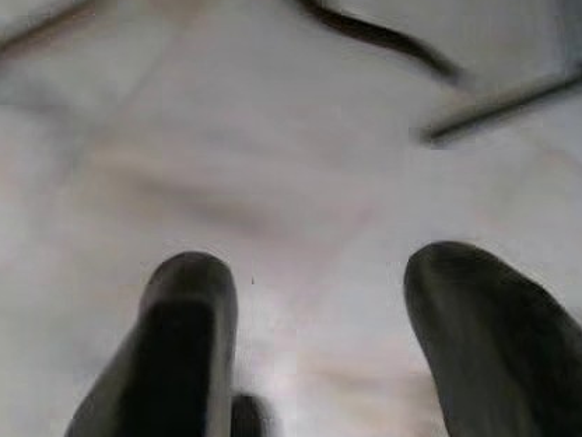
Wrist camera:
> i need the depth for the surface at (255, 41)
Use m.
0.812 m
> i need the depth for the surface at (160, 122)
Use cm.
76.6 cm
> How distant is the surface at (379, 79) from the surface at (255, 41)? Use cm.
18.2 cm
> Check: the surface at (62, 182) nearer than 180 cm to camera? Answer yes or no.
yes
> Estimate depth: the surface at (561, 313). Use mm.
76 mm
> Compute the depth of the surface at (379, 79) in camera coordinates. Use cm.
80.8 cm
